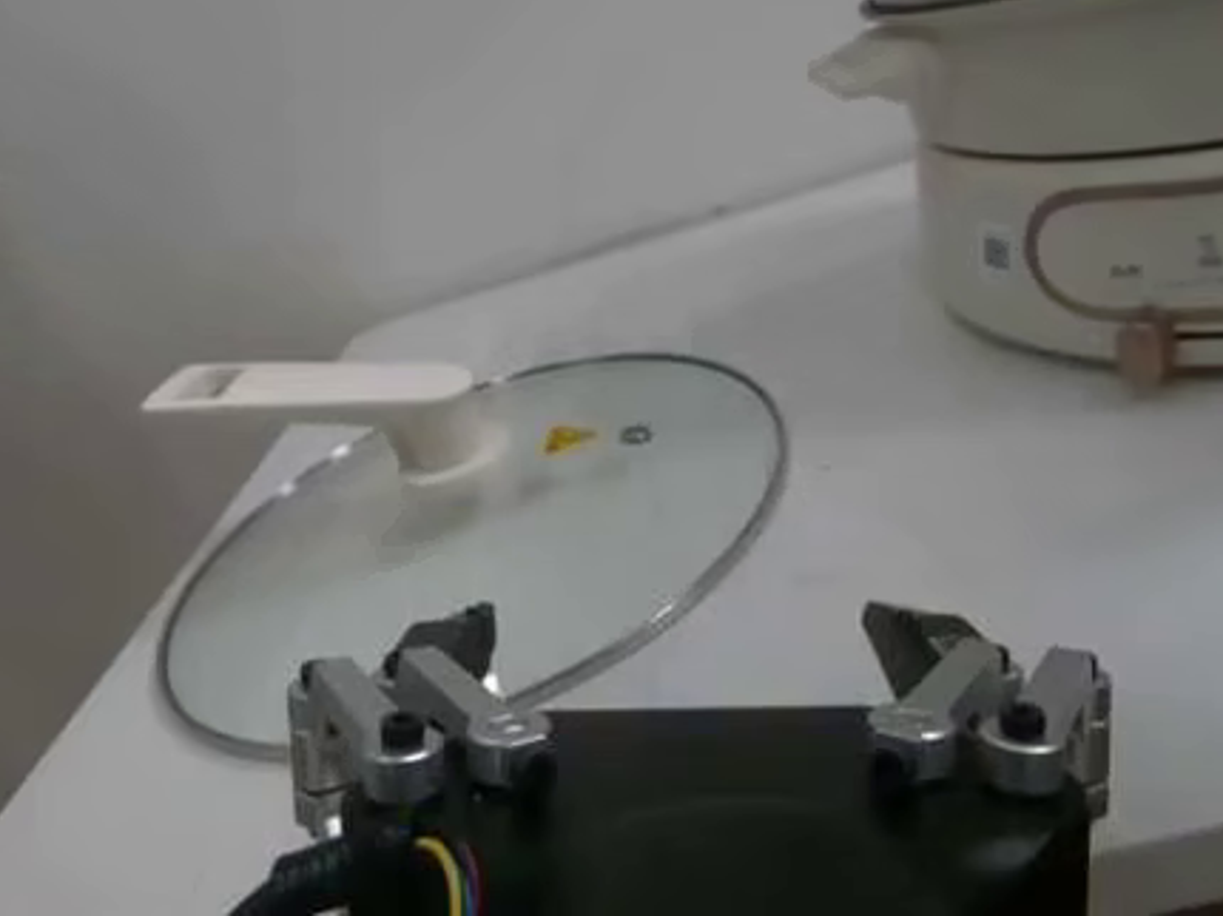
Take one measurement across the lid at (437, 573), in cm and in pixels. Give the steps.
True size ≈ 27.7 cm
Edge pixels: (163, 687), (783, 431)
Size in pixels = sqrt((783 - 163)^2 + (687 - 431)^2) = 671 px
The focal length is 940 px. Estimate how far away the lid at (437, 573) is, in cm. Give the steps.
Depth = focal length * true size / size in pixels = 940 * 27.7 / 671 = 38.8 cm
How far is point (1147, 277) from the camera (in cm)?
32.9
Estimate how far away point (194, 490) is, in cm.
88.8
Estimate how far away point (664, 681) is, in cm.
29.8
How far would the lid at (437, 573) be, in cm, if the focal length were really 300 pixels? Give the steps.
Depth = focal length * true size / size in pixels = 300 * 27.7 / 671 = 12.4 cm
